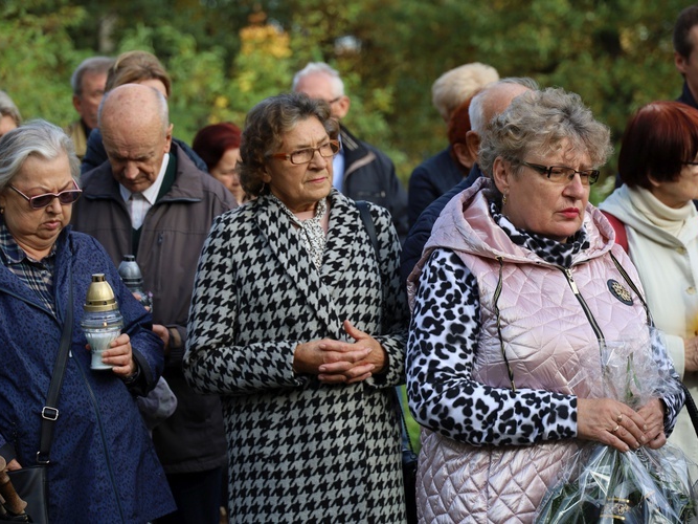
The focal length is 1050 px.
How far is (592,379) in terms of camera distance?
10.6 ft

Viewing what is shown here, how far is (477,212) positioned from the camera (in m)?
3.46

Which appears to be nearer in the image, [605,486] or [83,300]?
[605,486]

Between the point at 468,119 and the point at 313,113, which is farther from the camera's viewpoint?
the point at 468,119

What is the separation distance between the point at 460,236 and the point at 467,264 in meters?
0.10

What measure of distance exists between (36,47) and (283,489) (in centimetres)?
987

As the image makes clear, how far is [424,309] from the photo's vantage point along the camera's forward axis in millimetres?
3319

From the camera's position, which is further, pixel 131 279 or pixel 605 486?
pixel 131 279

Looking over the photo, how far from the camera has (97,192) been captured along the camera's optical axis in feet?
15.8

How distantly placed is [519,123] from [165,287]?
1.95 metres

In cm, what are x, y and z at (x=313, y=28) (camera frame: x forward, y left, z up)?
(1917, 65, 426)

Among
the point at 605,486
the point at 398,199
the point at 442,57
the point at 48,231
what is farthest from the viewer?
the point at 442,57

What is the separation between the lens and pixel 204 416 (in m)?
4.76

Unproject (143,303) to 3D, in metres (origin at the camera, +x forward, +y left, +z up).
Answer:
(4.40, 0.86, -0.17)

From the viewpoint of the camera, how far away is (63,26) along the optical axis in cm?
1522

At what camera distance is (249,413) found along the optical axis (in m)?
3.88

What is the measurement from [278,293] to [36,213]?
96 centimetres

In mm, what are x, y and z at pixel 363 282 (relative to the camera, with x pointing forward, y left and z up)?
(3944, -55, -77)

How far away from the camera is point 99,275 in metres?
3.86

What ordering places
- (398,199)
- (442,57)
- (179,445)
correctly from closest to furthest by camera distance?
(179,445) < (398,199) < (442,57)

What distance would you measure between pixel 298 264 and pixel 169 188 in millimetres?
1234

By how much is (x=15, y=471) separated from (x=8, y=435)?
18 cm

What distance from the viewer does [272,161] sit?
3945 millimetres
